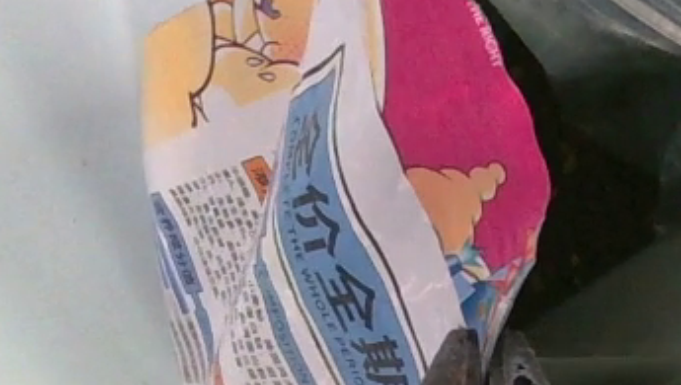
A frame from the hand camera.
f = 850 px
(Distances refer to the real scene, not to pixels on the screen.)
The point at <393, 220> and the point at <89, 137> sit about 31.7 centimeters from each other.
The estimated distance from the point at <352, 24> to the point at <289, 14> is 6.5 centimeters.
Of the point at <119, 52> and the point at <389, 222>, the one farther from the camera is the point at <119, 52>.
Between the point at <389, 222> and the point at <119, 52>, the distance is 31.9 centimeters.
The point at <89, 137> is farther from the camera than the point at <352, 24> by 28.2 centimeters.
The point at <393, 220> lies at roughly 15.3 centimeters from the camera.
